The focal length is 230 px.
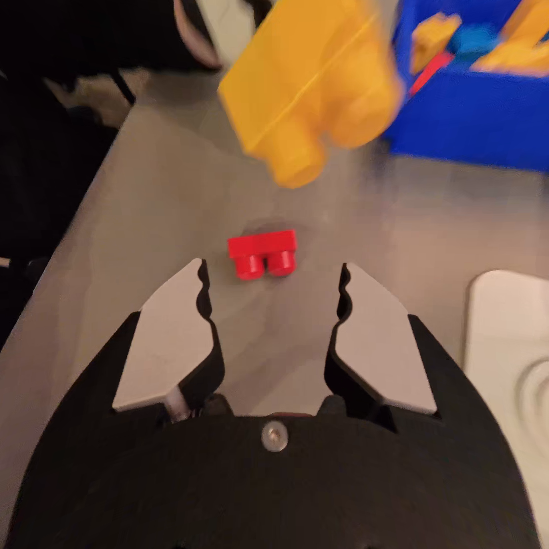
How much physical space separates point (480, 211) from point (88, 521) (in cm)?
34.6

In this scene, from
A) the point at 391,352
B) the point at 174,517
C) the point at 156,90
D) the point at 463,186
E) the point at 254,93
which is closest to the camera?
the point at 174,517

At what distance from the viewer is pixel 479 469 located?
4.9cm

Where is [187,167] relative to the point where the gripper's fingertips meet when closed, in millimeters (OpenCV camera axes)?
(-105, -121, 131)

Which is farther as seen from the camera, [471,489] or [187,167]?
[187,167]

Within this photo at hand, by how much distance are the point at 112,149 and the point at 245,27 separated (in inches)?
10.26

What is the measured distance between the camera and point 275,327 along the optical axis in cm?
22.6

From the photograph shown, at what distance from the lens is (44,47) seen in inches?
10.19

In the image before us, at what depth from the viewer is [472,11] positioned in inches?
10.83

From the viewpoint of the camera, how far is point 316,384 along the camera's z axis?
8.34 inches

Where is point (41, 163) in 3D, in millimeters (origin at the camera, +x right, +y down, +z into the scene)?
(-245, -117, 242)

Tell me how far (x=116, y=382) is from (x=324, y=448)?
5.8cm

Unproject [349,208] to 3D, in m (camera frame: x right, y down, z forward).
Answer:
(0.083, -0.073, 0.255)

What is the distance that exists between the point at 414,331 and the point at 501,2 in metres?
0.435

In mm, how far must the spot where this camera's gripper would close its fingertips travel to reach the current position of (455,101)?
209

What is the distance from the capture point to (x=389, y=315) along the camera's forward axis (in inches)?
3.47

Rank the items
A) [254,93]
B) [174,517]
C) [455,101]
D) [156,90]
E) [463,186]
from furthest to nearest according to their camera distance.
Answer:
[156,90] → [463,186] → [455,101] → [254,93] → [174,517]

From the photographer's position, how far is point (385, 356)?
0.072 meters

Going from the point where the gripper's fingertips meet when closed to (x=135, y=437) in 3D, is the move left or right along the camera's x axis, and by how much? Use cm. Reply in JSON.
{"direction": "left", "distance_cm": 3.3}

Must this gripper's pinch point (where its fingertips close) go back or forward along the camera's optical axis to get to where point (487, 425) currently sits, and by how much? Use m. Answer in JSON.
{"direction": "back", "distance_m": 0.089}

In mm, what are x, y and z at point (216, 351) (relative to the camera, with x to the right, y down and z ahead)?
(-19, 25, 74)

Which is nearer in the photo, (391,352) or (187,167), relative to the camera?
(391,352)

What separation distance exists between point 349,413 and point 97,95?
1.911 metres

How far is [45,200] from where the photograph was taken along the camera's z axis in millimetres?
241

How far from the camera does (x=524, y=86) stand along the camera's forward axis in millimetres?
172

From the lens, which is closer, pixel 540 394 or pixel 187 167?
pixel 540 394

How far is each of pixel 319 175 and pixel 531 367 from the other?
0.271m
